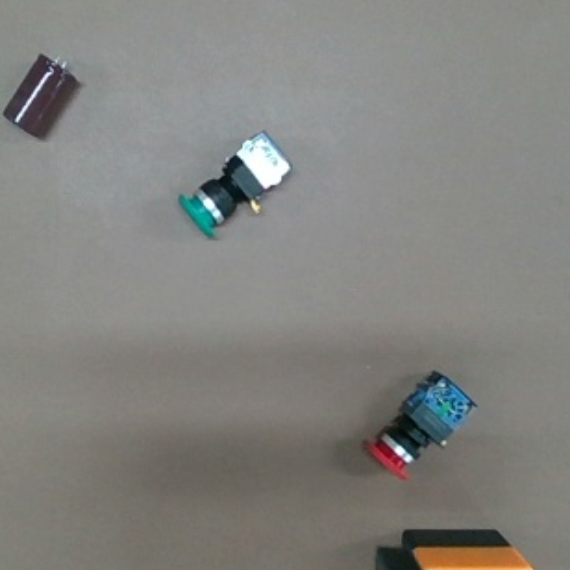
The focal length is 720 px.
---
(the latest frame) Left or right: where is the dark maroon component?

Left

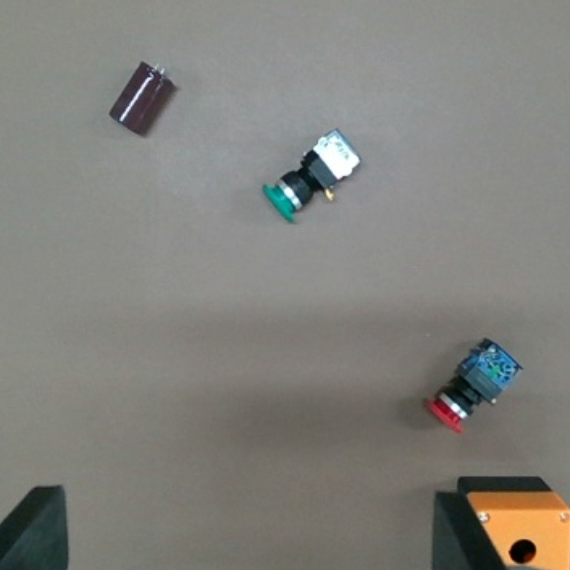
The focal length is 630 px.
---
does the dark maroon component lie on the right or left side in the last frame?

Left

